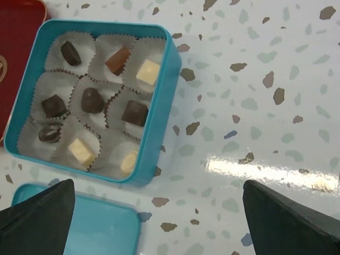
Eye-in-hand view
**Question:** How far is the chocolate at (92,99) from where the picture was taken?
**Answer:** Around 0.380 metres

**Question:** Depth of the spot at pixel (296,118) from the viewer?
**Answer:** Around 0.330 metres

**Question:** In three-dimensional space, how far apart are the chocolate at (92,99) and the spot at pixel (296,118)?
**Answer:** Around 0.246 metres

